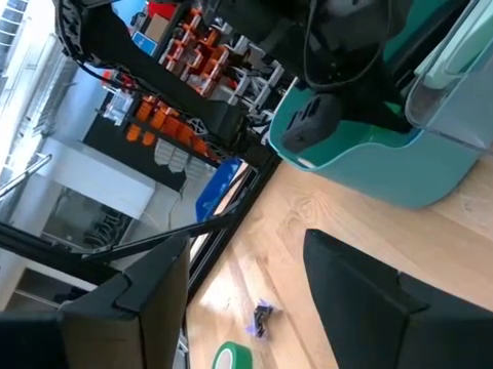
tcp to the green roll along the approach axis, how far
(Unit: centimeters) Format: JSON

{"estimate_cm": 22.5}

